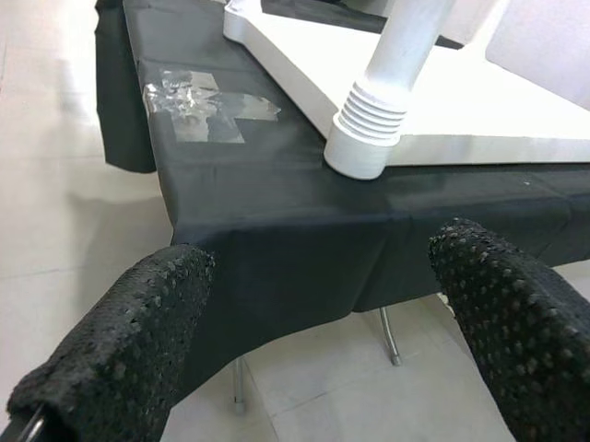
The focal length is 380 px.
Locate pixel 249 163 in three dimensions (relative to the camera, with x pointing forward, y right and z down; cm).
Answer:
(29.8, -3.8, -4.4)

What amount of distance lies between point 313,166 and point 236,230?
4.40 inches

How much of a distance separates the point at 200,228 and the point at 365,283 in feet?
0.50

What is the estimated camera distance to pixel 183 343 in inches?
3.32

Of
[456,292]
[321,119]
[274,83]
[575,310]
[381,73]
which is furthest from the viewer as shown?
[274,83]

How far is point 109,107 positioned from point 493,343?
1003mm

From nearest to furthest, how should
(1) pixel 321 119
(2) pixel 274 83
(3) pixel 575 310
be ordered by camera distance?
(3) pixel 575 310 → (1) pixel 321 119 → (2) pixel 274 83

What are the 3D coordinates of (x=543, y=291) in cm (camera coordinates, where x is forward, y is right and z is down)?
(6.6, 4.4, 1.3)

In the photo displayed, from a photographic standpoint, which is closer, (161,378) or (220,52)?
(161,378)

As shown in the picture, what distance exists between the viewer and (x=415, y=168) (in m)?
0.36

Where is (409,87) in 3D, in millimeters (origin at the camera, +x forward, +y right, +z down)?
(283, 85, -99)

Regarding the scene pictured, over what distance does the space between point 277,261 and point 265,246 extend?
0.02 m

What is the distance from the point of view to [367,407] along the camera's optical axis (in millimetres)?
897

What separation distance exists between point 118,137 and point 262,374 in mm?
684

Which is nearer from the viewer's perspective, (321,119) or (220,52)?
(321,119)

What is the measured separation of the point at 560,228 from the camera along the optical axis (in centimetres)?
38.8

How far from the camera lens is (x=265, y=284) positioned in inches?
10.49

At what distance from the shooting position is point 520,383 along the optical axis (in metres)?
0.07

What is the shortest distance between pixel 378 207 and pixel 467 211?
0.303 feet

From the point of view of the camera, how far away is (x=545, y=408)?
0.207 feet

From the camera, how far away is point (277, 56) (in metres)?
0.45

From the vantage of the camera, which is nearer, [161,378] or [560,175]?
[161,378]

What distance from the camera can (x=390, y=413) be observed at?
0.90 metres
